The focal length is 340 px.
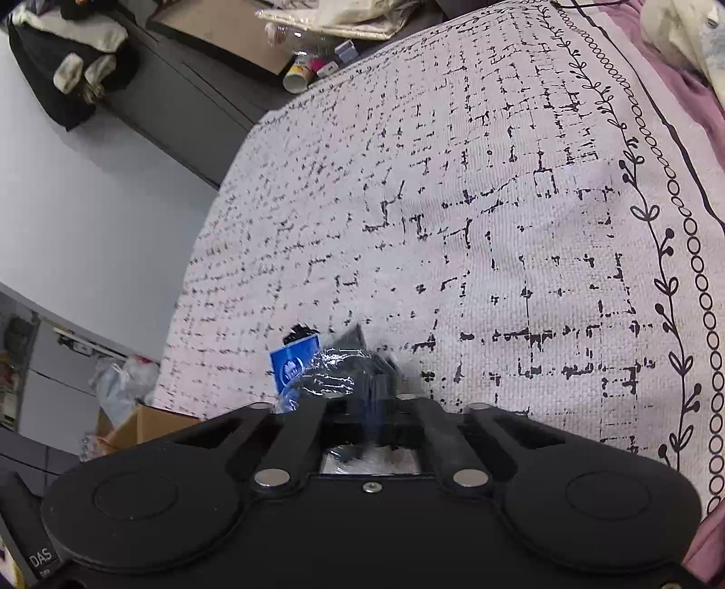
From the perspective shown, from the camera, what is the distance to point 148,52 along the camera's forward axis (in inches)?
31.43

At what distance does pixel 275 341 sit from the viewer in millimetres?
301

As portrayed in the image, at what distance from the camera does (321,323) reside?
274 mm

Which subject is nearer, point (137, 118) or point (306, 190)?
point (306, 190)

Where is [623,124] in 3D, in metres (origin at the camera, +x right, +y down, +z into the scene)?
(0.179, -0.124, 0.166)

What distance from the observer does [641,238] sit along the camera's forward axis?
0.484 ft

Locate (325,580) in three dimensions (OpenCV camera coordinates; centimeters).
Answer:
(-0.6, 3.8, 3.3)

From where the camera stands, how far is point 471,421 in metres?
0.082

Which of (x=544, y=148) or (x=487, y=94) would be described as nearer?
(x=544, y=148)

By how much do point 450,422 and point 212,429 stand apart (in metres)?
0.062

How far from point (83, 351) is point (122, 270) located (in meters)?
0.492

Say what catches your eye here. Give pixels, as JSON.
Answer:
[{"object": "pink sheet", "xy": [679, 78]}]

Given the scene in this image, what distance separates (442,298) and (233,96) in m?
1.278

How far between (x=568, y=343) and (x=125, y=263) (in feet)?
4.921

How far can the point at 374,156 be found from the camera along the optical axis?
0.327 metres

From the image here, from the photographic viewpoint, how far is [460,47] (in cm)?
32.8

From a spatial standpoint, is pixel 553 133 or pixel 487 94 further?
pixel 487 94

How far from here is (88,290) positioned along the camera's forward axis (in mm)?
980
